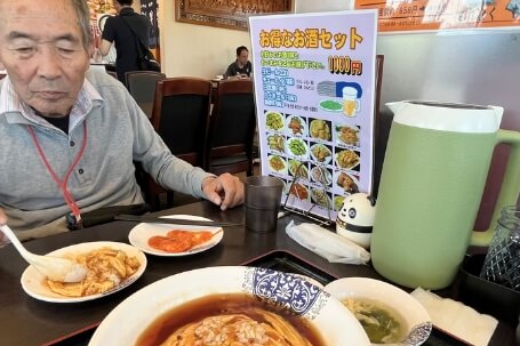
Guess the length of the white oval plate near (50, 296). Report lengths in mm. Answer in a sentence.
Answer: The actual length of the white oval plate near (50, 296) is close to 161 mm.
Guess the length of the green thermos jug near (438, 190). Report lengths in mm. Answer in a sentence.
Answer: The actual length of the green thermos jug near (438, 190) is close to 226 mm.
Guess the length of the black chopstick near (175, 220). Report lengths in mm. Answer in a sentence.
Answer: The actual length of the black chopstick near (175, 220) is close to 218 mm.
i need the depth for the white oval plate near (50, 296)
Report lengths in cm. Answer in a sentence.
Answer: The white oval plate near (50, 296) appears at a camera distance of 52.9 cm.
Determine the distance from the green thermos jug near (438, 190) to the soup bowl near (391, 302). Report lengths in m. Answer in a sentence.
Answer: Measured in 3D, the distance from the green thermos jug near (438, 190) to the soup bowl near (391, 302) is 0.140 m.
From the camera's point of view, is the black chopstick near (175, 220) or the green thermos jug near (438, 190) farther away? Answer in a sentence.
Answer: Comparing the black chopstick near (175, 220) and the green thermos jug near (438, 190), the more distant object is the black chopstick.
